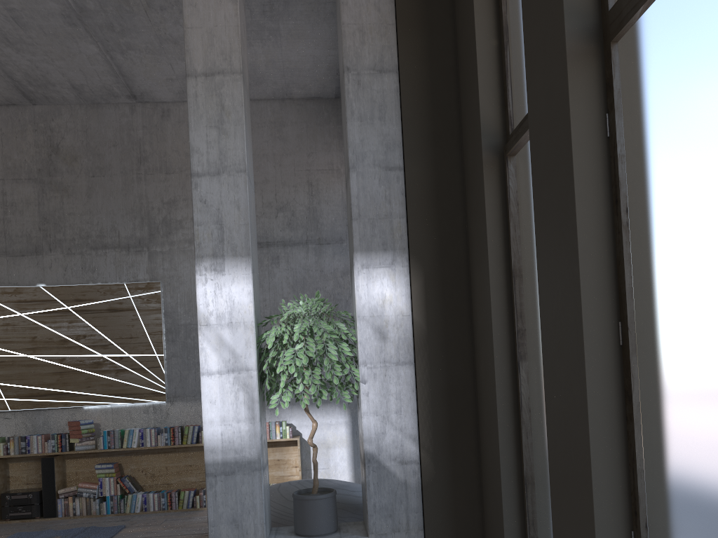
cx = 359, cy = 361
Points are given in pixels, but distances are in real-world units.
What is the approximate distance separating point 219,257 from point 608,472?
118 inches

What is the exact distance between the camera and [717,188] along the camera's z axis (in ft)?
6.72

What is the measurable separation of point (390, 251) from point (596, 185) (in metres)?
2.00

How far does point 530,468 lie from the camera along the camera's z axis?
156 inches

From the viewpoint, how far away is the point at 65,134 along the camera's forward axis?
7718mm

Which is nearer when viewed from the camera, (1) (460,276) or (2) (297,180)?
(1) (460,276)

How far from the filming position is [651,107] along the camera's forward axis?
7.93 ft

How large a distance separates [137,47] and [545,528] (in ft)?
20.4

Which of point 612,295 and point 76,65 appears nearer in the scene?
point 612,295

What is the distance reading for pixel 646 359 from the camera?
255 centimetres

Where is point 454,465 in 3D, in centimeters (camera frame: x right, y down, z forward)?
(70, 76, 451)

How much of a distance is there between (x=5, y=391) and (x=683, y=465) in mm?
7577

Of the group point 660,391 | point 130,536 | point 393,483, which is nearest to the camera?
point 660,391

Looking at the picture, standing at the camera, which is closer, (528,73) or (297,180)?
(528,73)

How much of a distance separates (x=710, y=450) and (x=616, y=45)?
5.73ft

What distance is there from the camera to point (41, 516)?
745cm

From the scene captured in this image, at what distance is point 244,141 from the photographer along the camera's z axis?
447 centimetres

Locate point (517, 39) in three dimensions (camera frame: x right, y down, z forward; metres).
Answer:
(1.00, -2.02, 3.86)

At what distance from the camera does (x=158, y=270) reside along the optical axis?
25.5 feet

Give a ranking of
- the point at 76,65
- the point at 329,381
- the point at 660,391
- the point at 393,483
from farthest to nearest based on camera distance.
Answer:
the point at 76,65 > the point at 329,381 > the point at 393,483 > the point at 660,391

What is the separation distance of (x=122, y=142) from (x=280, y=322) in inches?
188

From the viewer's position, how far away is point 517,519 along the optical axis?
4.02 m

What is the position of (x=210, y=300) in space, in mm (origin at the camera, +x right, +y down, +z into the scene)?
(-1068, -443, 4430)
